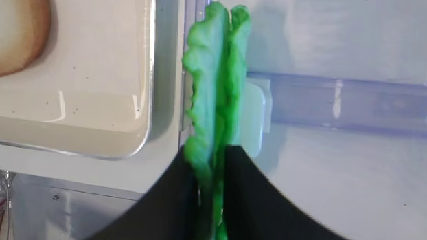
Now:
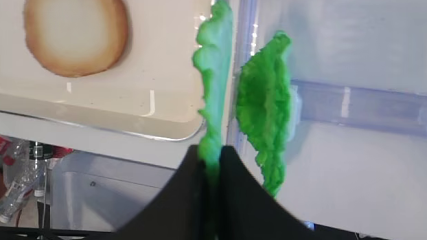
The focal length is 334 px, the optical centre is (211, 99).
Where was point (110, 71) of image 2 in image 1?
[31, 69]
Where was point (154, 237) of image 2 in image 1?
on the gripper
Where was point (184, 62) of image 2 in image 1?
[124, 55]
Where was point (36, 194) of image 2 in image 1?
[9, 206]
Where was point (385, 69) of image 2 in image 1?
[383, 54]
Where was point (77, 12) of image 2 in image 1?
out of view
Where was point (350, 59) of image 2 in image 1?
[337, 43]
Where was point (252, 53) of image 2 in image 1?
hidden
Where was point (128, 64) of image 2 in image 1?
[54, 60]
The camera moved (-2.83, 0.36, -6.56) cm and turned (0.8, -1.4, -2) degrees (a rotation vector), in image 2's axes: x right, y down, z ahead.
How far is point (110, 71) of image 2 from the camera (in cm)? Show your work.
In image 1: (31, 69)
Lens distortion: small
With the camera's turn undone = (31, 69) rotated by (-0.8, 1.4, 2) degrees = (43, 68)
Shift in x = 43 − 110 = -67 px
Pixels from centre = 43 − 211 = -168 px
Depth = (focal length × move right − pixels from centre × move ahead) / shift = (334 × (-2.83) − (-168) × (-6.56)) / (-67) = (-945.22 − 1102.08) / (-67) = -2047.3 / (-67) = 30.6 cm
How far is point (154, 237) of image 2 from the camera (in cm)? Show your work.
In image 1: it moves with the camera, so can't triangulate
Depth ≈ 6.5 cm
